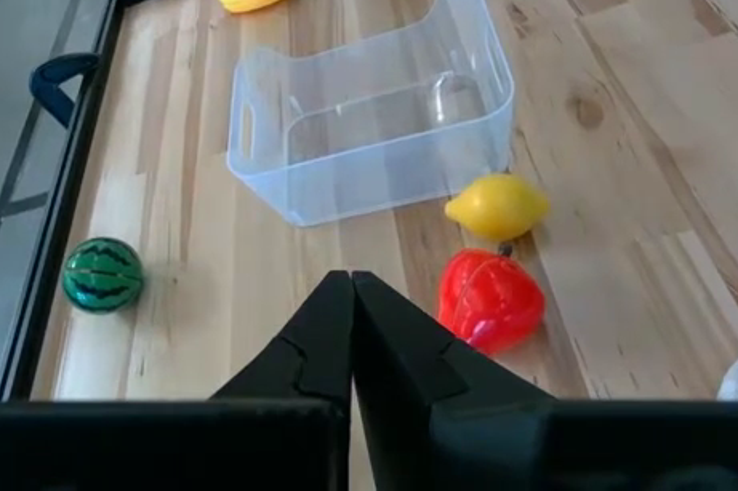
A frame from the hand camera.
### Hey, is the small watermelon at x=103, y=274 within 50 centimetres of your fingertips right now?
Yes.

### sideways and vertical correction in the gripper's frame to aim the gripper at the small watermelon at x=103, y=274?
17.3 centimetres left / 13.0 centimetres down.

